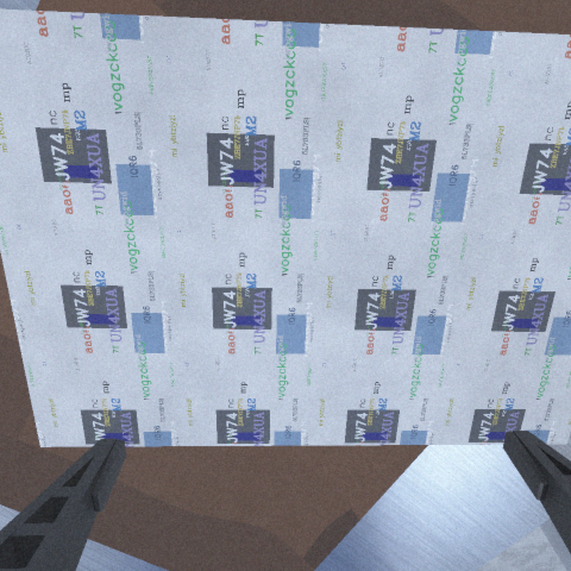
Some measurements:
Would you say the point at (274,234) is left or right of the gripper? left
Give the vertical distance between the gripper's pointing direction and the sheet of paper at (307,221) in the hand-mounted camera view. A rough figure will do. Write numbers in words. up by three centimetres
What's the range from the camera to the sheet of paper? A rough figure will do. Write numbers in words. twenty-two centimetres
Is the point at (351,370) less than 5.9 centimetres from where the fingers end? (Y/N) N
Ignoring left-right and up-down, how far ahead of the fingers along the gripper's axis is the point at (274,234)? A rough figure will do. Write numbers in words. twelve centimetres
